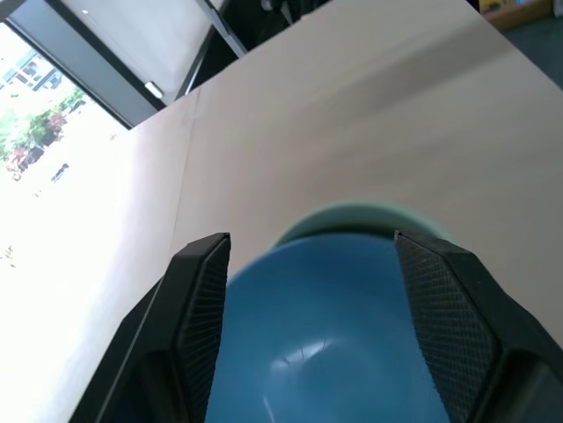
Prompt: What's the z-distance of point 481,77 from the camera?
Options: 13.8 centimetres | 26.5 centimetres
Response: 26.5 centimetres

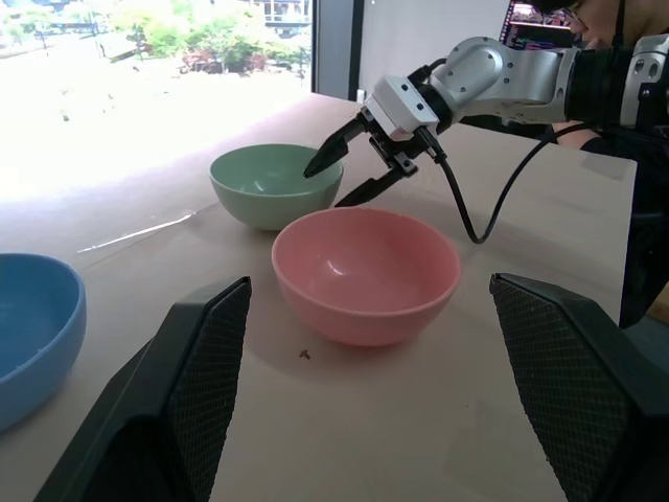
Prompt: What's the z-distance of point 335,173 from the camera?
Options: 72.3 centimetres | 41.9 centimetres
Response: 41.9 centimetres

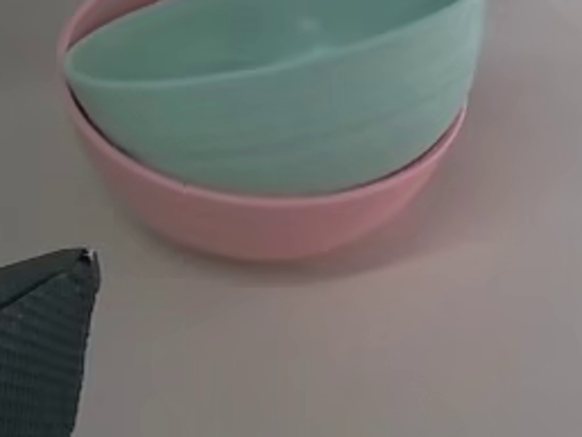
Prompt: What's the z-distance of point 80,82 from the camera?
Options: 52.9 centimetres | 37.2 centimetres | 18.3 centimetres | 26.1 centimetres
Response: 26.1 centimetres

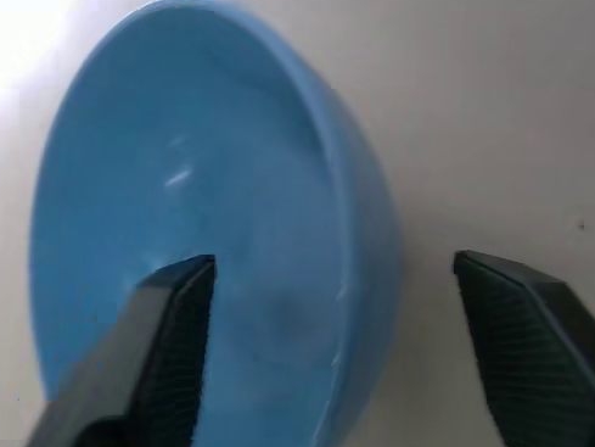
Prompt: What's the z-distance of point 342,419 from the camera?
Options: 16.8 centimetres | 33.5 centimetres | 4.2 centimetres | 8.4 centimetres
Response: 8.4 centimetres

